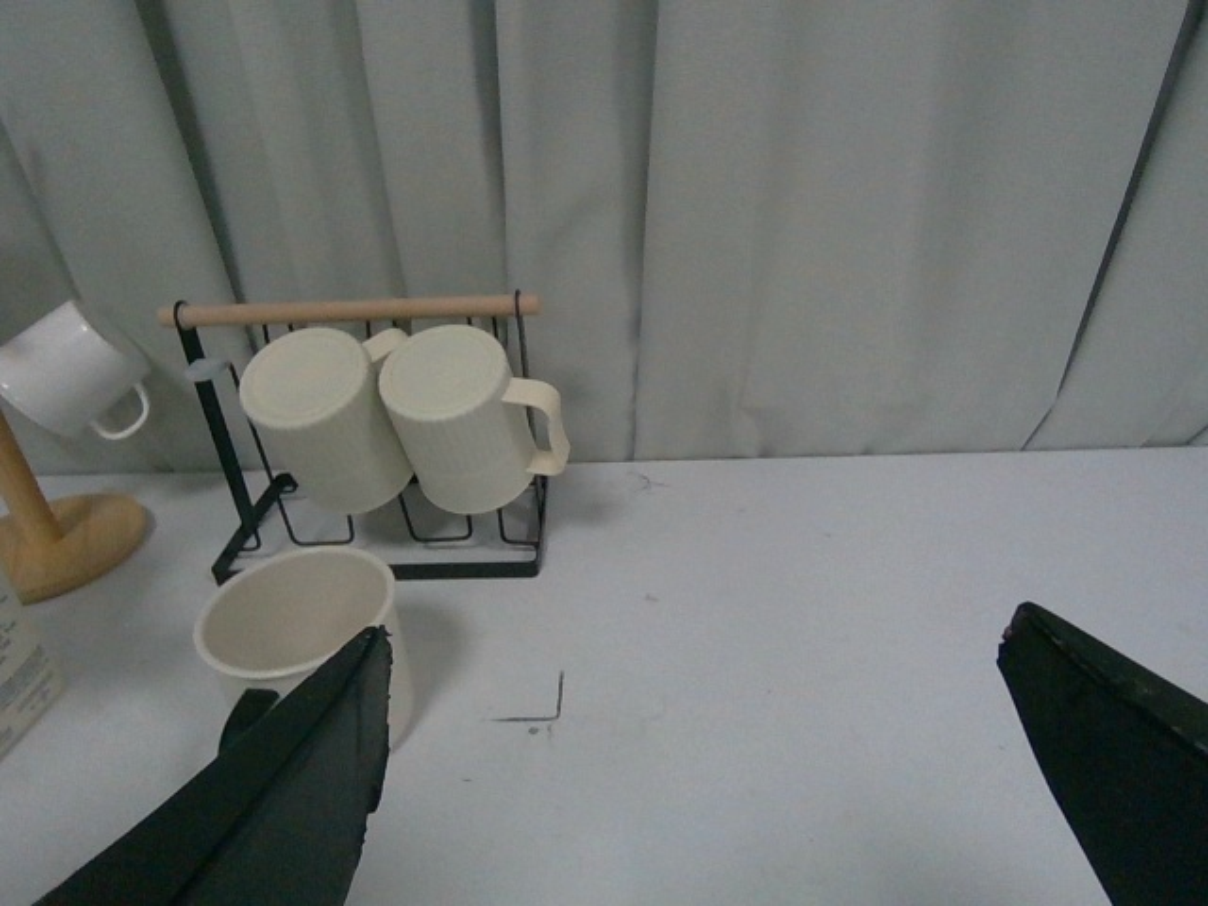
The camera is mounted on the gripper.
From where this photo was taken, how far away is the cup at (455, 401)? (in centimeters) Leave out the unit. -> 41.6
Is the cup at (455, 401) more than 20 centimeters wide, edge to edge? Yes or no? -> no
